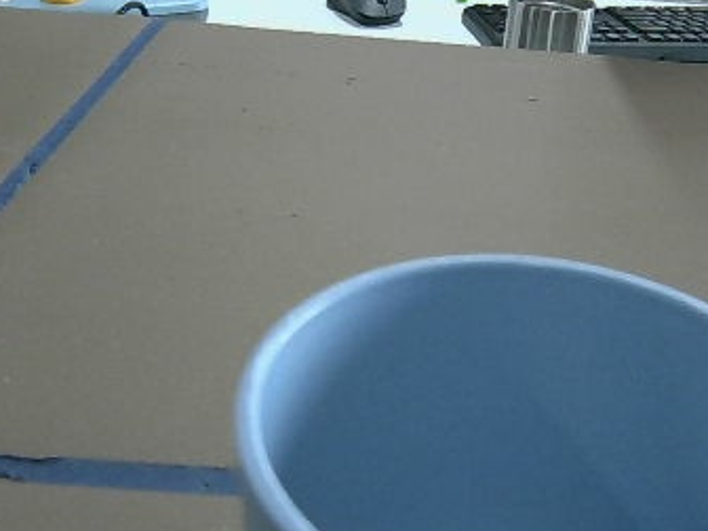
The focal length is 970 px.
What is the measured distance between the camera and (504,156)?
462 mm

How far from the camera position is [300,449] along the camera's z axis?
0.142m

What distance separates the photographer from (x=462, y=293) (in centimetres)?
15.0

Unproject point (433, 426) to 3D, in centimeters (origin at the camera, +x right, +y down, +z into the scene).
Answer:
(1.3, 2.7, 16.0)

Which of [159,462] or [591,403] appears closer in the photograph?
[591,403]

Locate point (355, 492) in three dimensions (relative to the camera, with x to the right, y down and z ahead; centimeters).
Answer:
(0.0, 3.7, 15.8)

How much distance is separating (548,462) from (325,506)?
0.039 metres

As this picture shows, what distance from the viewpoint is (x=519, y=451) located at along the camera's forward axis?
164 millimetres

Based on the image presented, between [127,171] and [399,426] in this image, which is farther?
[127,171]

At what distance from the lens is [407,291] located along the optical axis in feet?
0.478

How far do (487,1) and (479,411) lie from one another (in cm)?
97.0

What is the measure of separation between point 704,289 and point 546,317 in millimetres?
234

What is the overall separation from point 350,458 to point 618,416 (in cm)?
4.4

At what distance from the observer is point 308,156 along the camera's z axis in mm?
451

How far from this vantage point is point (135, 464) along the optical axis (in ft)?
0.883

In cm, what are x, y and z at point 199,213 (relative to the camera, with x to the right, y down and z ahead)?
(-6.2, -2.1, 39.7)

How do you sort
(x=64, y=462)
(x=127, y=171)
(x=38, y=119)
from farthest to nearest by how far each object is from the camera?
(x=38, y=119), (x=127, y=171), (x=64, y=462)

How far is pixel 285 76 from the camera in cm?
54.0

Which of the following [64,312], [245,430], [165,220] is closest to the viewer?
[245,430]

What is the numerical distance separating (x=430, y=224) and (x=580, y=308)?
9.80 inches

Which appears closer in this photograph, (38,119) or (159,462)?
(159,462)

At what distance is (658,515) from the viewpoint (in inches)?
6.18

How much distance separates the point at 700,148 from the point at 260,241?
0.785 feet
